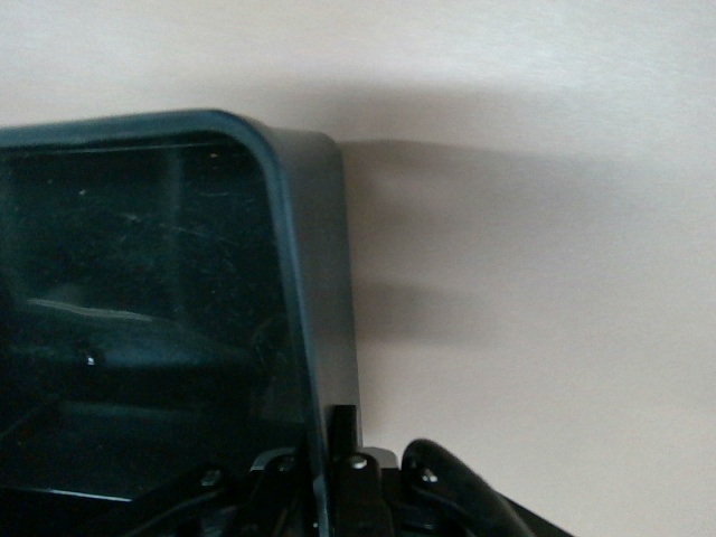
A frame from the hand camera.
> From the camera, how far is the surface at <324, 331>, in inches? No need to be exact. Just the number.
5
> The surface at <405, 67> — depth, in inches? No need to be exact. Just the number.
8
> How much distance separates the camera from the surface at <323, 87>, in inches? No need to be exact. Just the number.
8
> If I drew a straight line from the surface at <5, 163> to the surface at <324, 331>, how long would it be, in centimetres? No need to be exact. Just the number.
20
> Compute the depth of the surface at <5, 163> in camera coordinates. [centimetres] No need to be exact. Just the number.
22
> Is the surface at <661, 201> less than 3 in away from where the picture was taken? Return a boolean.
false
